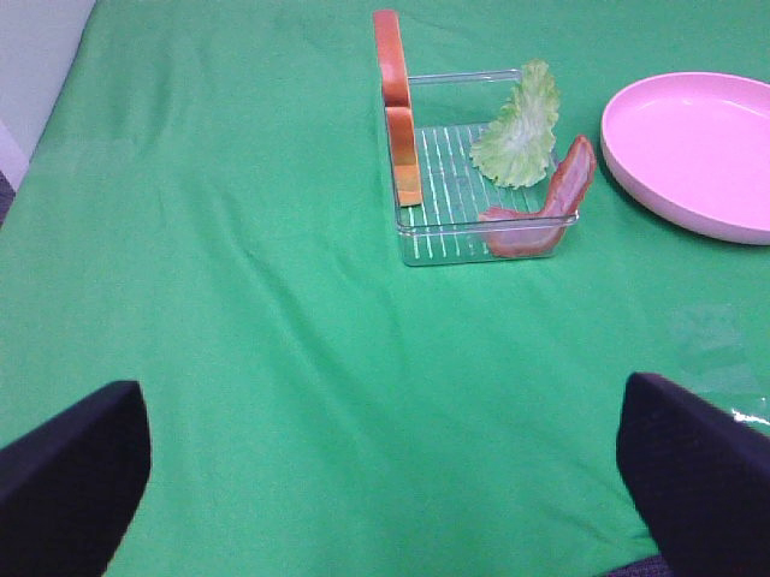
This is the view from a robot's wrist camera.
<question>Quick sanity check: is the lettuce near (x=511, y=150) closer than 730 millimetres to the end effector tips? Return JSON.</question>
<answer>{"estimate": true}</answer>
